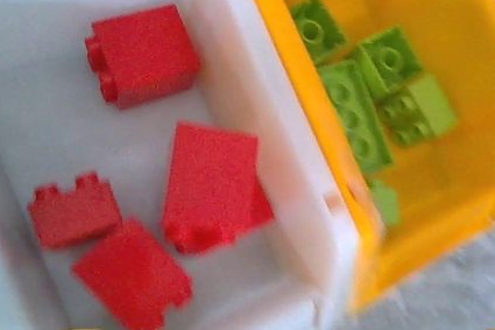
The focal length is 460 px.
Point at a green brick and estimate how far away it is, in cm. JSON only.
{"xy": [386, 57], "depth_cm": 26.0}
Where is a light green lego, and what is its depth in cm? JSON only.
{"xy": [344, 84], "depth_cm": 25.3}
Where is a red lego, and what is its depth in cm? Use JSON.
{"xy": [145, 60], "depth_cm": 20.0}
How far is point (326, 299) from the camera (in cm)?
19.5
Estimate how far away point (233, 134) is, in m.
0.178
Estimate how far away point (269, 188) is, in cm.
20.7
